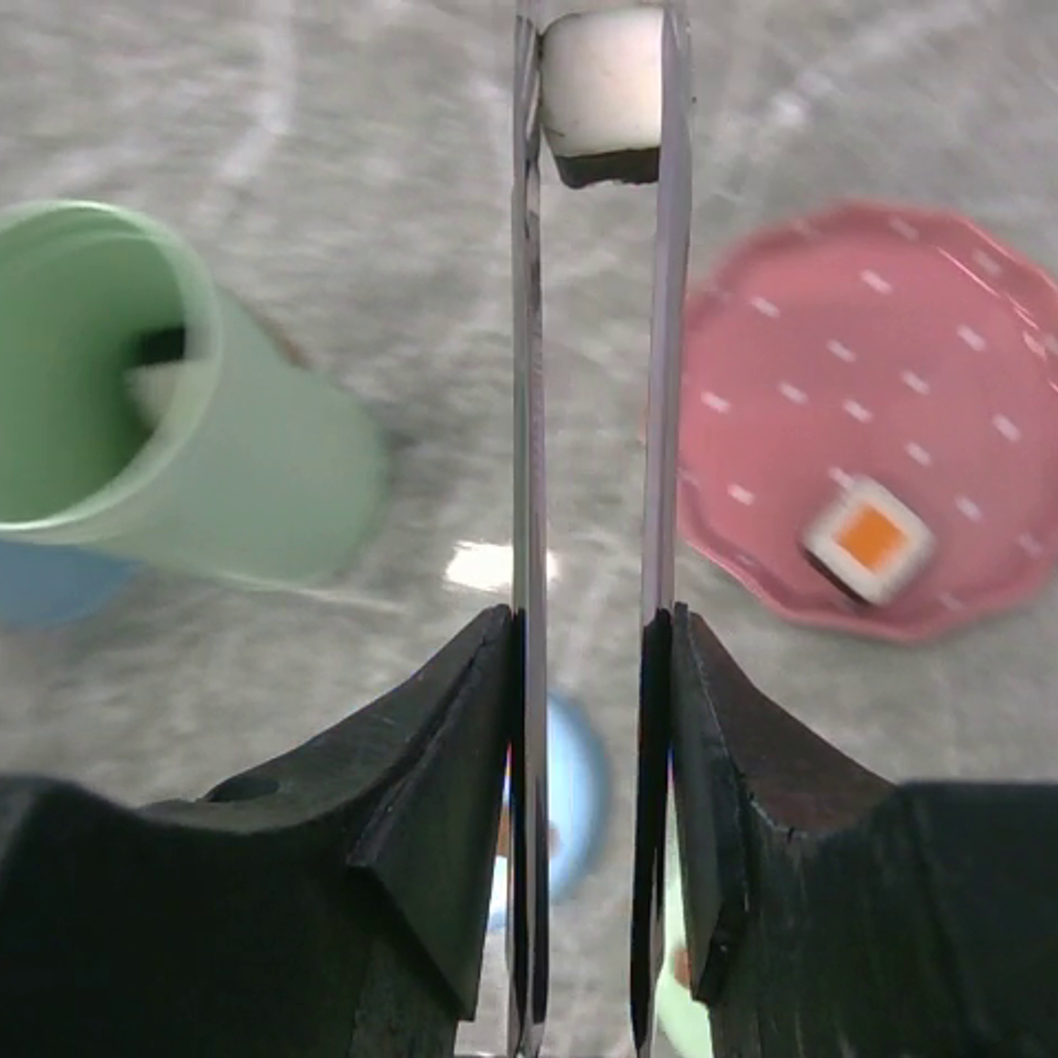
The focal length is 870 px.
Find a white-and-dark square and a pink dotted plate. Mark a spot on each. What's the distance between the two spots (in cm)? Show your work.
White-and-dark square: pixel (159, 380), depth ≈ 34.4 cm
Pink dotted plate: pixel (957, 331), depth ≈ 39.0 cm
Difference in the image plane ≈ 33.8 cm
Depth difference = 39.0 − 34.4 = 4.6 cm
Straight-line distance = √(difference in the image plane² + depth difference²) = √(33.8² + 4.6²) = 34.1 cm
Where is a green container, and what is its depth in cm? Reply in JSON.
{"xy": [56, 375], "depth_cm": 32.1}
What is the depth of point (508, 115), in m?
0.439
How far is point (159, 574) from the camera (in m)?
0.405
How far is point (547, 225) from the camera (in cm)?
42.5
